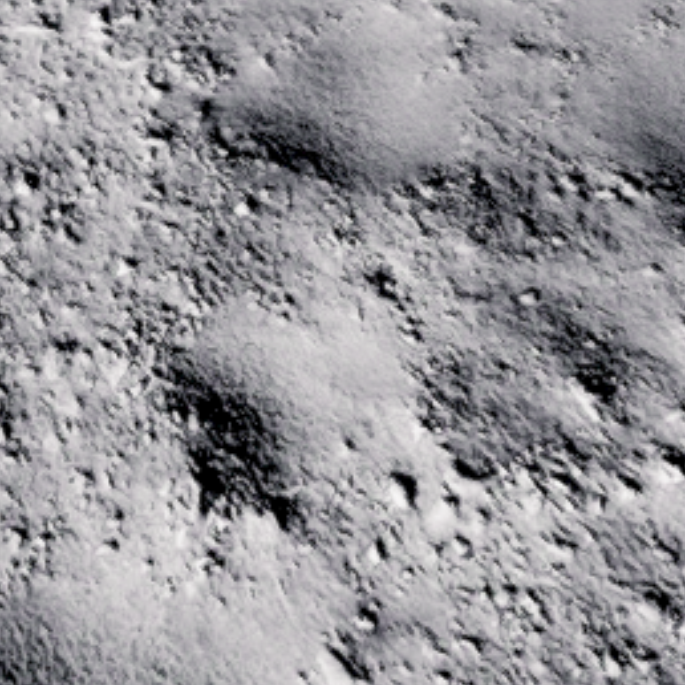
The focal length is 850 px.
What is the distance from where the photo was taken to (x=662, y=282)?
9.71ft

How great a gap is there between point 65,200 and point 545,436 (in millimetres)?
2076

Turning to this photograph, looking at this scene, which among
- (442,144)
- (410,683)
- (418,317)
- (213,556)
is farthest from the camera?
(442,144)

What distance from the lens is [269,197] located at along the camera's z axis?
329cm

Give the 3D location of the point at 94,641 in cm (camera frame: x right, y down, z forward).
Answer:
(-77, 89, 281)

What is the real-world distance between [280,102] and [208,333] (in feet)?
3.42

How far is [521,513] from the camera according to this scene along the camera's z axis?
2.77 meters

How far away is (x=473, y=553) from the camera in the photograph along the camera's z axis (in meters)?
2.75

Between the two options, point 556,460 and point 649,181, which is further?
point 649,181

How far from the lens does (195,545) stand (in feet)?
9.42

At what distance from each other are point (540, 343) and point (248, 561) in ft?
3.90

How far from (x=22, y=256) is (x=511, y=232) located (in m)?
1.91

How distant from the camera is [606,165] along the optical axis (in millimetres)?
3157

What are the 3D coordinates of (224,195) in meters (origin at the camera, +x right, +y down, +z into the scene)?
(-0.47, -0.60, 3.32)

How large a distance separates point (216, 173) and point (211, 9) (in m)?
0.92

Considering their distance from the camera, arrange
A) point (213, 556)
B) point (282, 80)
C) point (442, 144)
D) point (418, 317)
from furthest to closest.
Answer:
1. point (282, 80)
2. point (442, 144)
3. point (418, 317)
4. point (213, 556)

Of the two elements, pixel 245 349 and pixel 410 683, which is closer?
pixel 410 683

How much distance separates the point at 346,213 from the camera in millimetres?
3218

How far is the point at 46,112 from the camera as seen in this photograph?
3594mm

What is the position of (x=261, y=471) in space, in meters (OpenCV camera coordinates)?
(-0.27, 0.40, 2.92)

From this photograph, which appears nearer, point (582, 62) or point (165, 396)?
point (165, 396)

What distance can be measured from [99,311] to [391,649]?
155cm

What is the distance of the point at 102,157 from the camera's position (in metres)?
3.47
